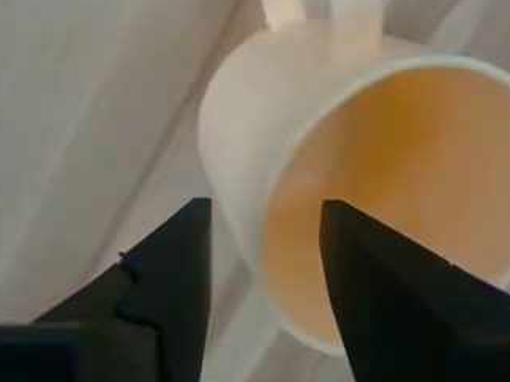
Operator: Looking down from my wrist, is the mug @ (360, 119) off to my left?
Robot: No.
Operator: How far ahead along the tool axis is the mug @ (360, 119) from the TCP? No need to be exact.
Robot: Approximately 3 inches.
